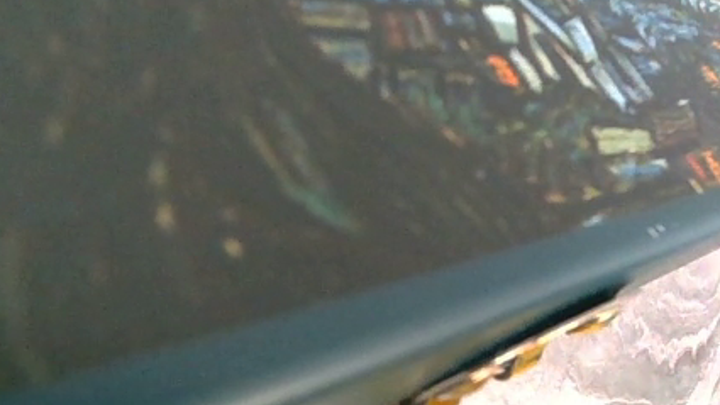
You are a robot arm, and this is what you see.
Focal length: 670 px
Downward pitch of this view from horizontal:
48°
